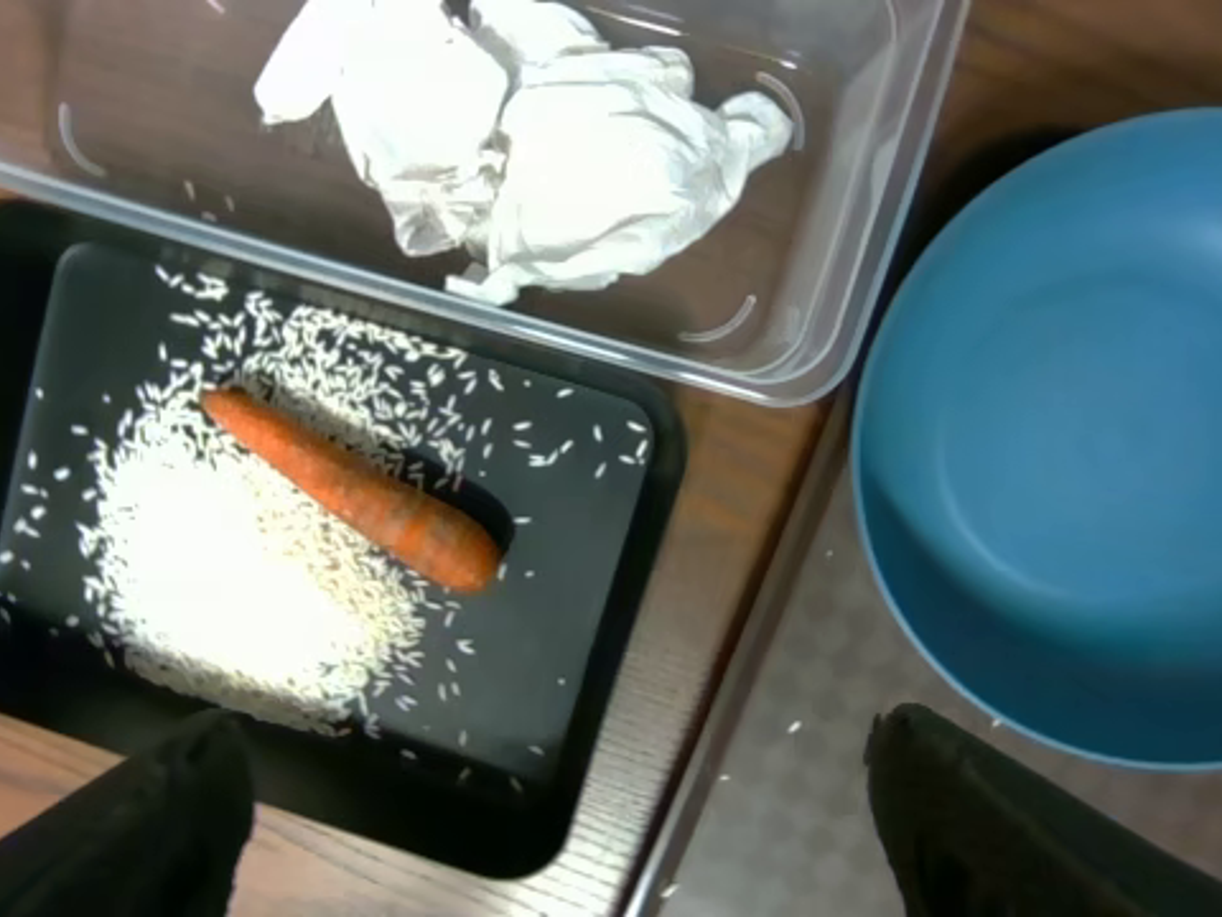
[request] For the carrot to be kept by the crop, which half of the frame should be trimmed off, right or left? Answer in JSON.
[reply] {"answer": "right"}
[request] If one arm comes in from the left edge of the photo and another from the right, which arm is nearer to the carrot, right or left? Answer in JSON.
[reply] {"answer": "left"}
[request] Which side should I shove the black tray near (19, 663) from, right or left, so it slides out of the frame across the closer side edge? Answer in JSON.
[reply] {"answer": "right"}
